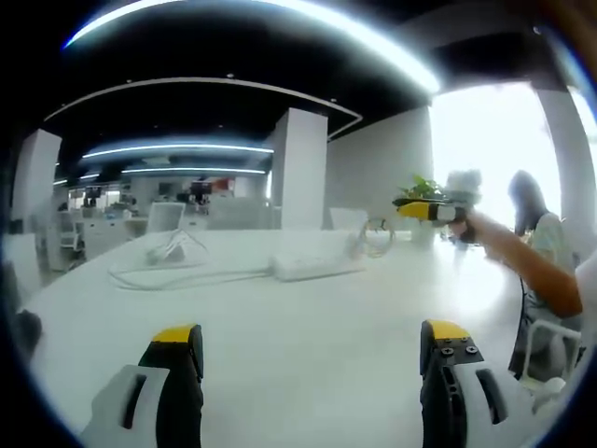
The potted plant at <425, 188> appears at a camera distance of 2.7 ft.
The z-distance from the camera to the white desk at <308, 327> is 0.6 ft.
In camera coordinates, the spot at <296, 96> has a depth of 7.7 ft.
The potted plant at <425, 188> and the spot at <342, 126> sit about 9.7 ft from each other.
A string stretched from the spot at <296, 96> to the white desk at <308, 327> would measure 9.9 ft.
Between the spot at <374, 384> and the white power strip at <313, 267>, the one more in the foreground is the spot at <374, 384>.
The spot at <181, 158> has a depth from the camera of 12.2 ft.
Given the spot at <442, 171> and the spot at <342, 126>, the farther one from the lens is the spot at <342, 126>.
